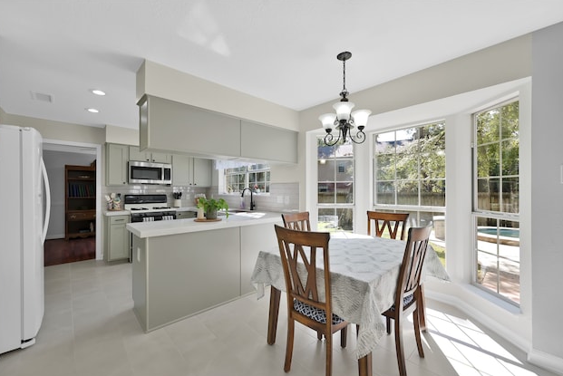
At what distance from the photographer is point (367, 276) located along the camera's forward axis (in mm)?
1424

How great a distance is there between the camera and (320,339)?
6.66ft

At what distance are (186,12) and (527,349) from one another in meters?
3.46

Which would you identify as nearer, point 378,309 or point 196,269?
point 378,309

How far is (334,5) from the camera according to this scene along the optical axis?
157 cm

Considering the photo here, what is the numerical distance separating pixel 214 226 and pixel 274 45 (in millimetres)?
1776

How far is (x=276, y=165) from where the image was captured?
12.9 feet

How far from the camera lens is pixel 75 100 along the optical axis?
121 inches

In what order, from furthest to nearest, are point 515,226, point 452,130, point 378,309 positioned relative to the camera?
point 452,130, point 515,226, point 378,309

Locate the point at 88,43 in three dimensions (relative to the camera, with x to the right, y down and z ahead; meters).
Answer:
(-1.52, -1.14, 1.93)

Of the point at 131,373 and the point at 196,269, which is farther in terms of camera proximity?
the point at 196,269

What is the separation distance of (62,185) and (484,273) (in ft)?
29.1

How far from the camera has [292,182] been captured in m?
3.73

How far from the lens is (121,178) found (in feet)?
14.3

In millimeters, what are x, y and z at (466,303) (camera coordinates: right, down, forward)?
(1874, 1168, 2508)

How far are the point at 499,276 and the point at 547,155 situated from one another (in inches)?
48.3

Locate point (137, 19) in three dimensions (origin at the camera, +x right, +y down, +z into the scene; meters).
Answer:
(-0.99, -1.15, 1.68)

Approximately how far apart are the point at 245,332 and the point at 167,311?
75 cm

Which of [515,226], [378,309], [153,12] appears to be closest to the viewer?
[378,309]

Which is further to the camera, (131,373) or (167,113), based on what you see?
(167,113)

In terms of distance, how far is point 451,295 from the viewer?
268 cm

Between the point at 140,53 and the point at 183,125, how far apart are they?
0.69 m

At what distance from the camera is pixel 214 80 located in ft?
8.55
